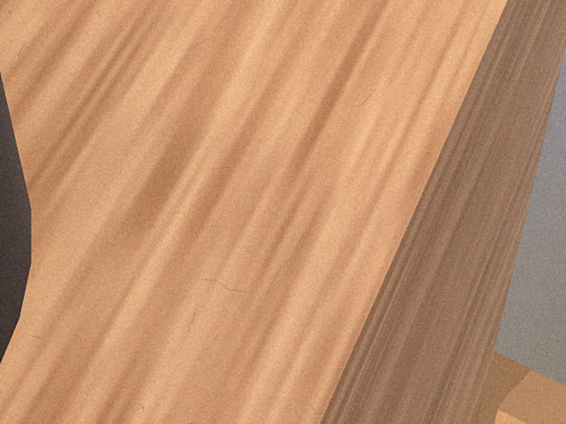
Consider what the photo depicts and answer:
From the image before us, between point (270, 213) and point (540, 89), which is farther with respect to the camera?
point (540, 89)

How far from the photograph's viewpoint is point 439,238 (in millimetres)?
353

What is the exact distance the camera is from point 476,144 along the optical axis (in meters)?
0.365

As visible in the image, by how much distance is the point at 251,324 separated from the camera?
27.6 centimetres

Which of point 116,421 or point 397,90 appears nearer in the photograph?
point 116,421

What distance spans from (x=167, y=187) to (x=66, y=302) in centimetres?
3.7

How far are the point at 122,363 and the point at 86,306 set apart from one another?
0.017 metres

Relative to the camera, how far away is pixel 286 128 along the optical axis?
308mm

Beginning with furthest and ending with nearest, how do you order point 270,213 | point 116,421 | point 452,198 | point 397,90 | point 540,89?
1. point 540,89
2. point 452,198
3. point 397,90
4. point 270,213
5. point 116,421

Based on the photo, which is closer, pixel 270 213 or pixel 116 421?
pixel 116 421

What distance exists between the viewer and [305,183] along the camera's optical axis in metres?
0.298

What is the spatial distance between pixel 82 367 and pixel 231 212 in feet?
0.162

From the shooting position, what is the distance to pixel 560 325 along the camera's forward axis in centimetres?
173.0

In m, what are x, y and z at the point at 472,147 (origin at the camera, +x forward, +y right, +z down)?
(0.360, 0.052, -0.018)

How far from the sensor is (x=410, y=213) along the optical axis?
29.3 cm

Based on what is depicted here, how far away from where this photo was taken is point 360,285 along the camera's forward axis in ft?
0.925

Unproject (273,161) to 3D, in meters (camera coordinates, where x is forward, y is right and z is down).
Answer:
(0.302, -0.002, -0.012)

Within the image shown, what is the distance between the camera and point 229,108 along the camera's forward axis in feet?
1.024

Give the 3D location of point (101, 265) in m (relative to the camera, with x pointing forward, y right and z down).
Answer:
(0.286, -0.039, 0.012)

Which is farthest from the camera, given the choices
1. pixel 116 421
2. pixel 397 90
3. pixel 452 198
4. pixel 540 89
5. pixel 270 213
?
pixel 540 89

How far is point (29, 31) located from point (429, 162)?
4.16 inches

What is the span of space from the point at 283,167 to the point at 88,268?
0.050 metres
